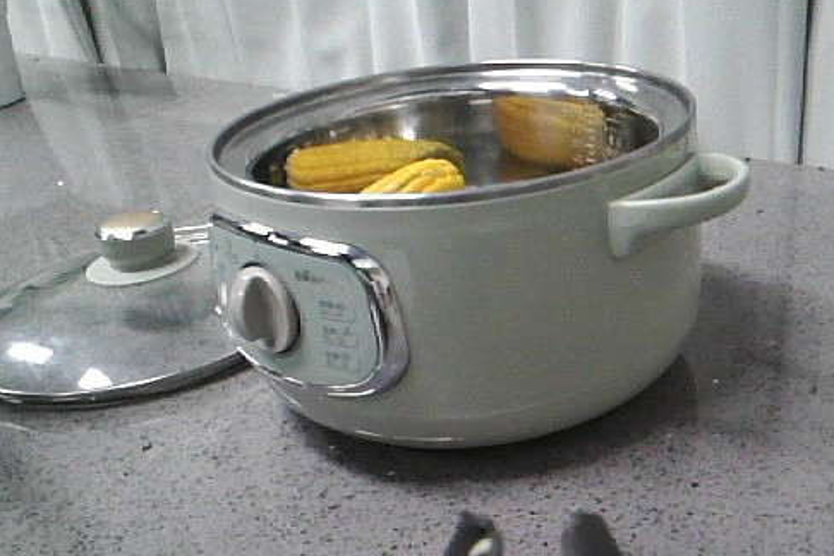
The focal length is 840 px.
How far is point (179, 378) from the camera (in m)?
0.475
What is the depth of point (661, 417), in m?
0.415
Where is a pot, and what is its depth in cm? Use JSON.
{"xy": [495, 311], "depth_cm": 34.4}
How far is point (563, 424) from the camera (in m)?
0.382
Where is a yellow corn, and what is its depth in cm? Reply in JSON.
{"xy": [560, 132], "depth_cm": 47.3}
